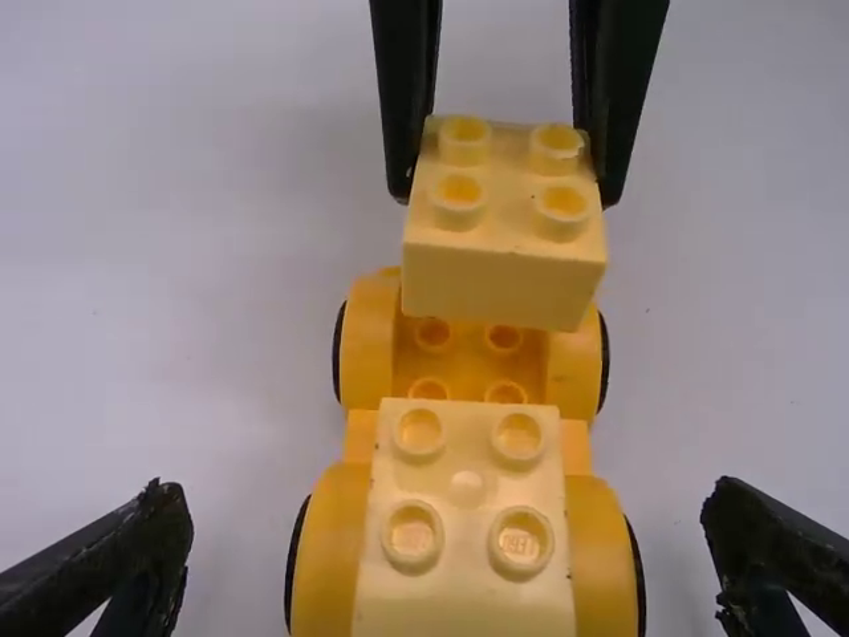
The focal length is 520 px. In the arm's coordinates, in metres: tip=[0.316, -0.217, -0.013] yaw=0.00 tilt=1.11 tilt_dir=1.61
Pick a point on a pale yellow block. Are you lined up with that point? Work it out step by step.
Pale yellow block: at (464, 558)
Spot straight below the gripper: (438, 511)
Gap right in the picture ≈ 0.005 m
Gap up in the picture ≈ -0.011 m
Picture right, in the arm's axes = (cos(yaw), sin(yaw)) = (cos(0.00), sin(0.00)) = (1.000, 0.000)
Picture up, in the arm's axes = (-sin(yaw), cos(yaw)) = (0.000, 1.000)
Move = gap right × picture right + gap up × picture up = 0.005 × (1.000, 0.000) + (-0.011) × (0.000, 1.000) = (0.005, -0.011) m
Goal = tip + move = (0.316, -0.217) + (0.005, -0.011) = (0.321, -0.228) m
Length of the move = √(0.005² + (-0.011)²) = 0.012 m
Lined up (within 0.02 m)? 0.012 < 0.02, so yes
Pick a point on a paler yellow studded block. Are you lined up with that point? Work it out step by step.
Paler yellow studded block: at (506, 246)
Spot straight below the gripper: (438, 511)
Gap right in the picture ≈ 0.014 m
Gap up in the picture ≈ 0.029 m
Picture right, in the arm's axes = (cos(yaw), sin(yaw)) = (cos(0.00), sin(0.00)) = (1.000, 0.000)
Picture up, in the arm's axes = (-sin(yaw), cos(yaw)) = (0.000, 1.000)
Move = gap right × picture right + gap up × picture up = 0.014 × (1.000, 0.000) + 0.029 × (0.000, 1.000) = (0.014, 0.029) m
Goal = tip + move = (0.316, -0.217) + (0.014, 0.029) = (0.330, -0.188) m
Length of the move = √(0.014² + 0.029²) = 0.032 m
Lined up (within 0.02 m)? 0.032 ≥ 0.02, so no
